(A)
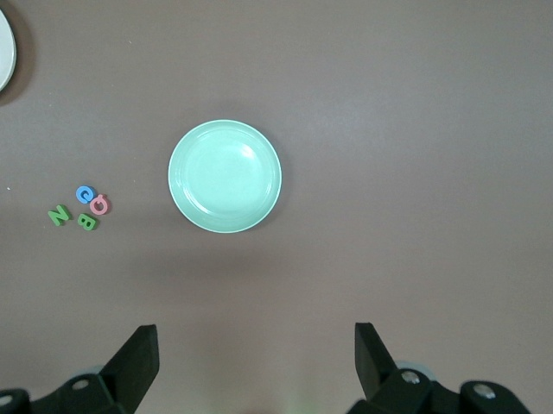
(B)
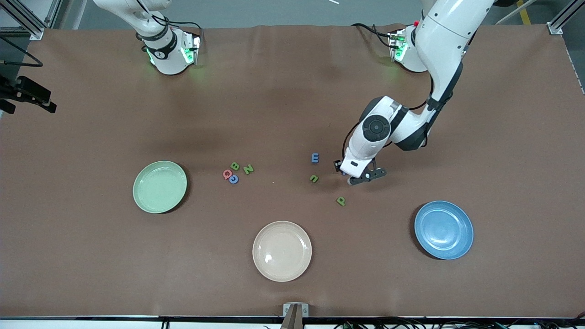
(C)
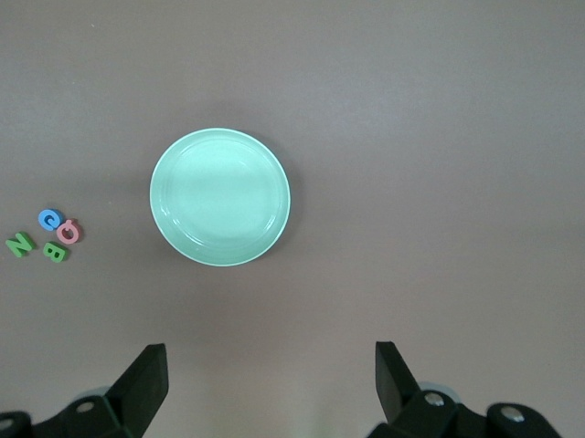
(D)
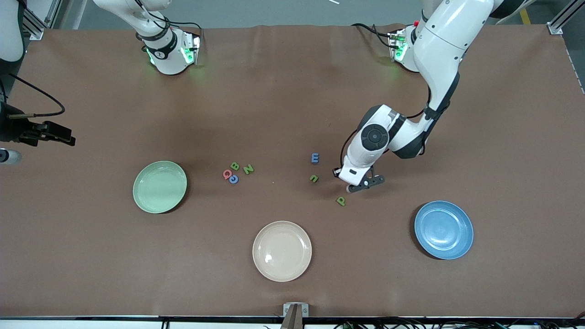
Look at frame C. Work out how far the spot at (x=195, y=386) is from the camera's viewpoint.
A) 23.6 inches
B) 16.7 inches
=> A
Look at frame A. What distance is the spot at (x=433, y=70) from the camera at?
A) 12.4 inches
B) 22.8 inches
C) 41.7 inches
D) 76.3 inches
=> B
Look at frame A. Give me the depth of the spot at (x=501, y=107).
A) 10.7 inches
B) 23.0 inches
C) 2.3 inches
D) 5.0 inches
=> B
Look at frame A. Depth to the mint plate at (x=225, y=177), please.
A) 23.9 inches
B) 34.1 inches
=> A
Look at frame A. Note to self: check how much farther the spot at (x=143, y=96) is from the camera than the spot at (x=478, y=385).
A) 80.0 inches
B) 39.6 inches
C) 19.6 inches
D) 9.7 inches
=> C
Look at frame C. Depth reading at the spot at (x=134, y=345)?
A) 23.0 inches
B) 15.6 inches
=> A
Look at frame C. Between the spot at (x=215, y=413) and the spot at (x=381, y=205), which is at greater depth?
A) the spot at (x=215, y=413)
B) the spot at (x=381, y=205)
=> A
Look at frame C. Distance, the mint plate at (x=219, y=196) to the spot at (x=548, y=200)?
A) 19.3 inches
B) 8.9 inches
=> A
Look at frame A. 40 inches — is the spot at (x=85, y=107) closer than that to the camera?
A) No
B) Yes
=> B
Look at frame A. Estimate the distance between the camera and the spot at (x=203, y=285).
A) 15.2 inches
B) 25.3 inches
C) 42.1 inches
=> B
